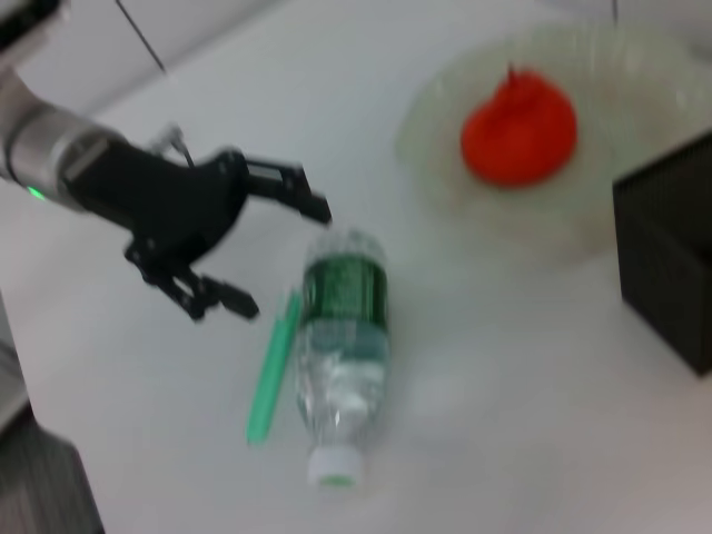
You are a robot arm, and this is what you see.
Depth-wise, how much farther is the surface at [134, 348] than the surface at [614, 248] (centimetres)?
9.4
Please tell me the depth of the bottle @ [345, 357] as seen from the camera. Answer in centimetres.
40.5
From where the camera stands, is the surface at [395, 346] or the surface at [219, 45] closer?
surface at [395, 346]
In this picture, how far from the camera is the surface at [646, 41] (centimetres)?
49.6
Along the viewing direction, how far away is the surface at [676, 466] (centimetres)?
35.5
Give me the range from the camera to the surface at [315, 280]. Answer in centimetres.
44.4
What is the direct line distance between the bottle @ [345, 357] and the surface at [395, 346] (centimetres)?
6.6
